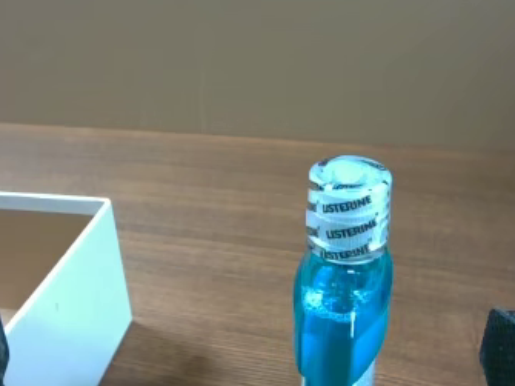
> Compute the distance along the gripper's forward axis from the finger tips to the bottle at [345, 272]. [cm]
8 centimetres.
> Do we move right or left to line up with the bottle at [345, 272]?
Right.
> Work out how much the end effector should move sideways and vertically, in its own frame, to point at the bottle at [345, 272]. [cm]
Right by 3 centimetres, then down by 5 centimetres.
